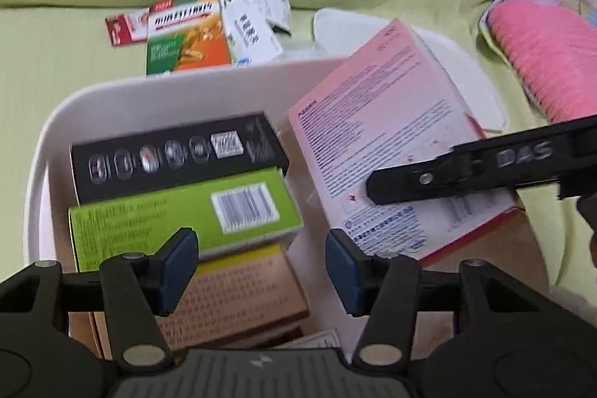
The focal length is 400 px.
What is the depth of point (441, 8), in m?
0.639
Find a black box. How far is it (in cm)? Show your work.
Pixel: (142, 163)
Edges: (73, 172), (280, 142)
Size in pixels = √((280 − 73)² + (172 − 142)²) = 209 px
True size ≈ 12.2 cm
Distance from the camera = focal length × true size / size in pixels = 400 × 12.2 / 209 = 23.3 cm
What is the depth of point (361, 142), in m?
0.222
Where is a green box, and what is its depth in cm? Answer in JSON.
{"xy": [240, 211], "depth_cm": 20.8}
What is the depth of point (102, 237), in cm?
18.2
